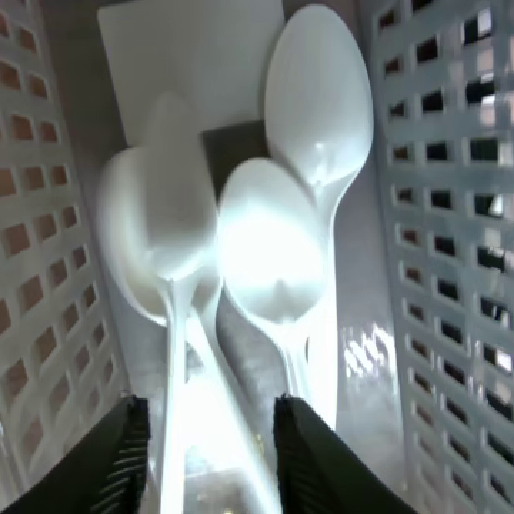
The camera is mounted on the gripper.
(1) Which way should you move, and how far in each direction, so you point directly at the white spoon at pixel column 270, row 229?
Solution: 22 millimetres to the right / 13 millimetres up
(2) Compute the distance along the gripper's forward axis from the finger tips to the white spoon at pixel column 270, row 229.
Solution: 72 millimetres
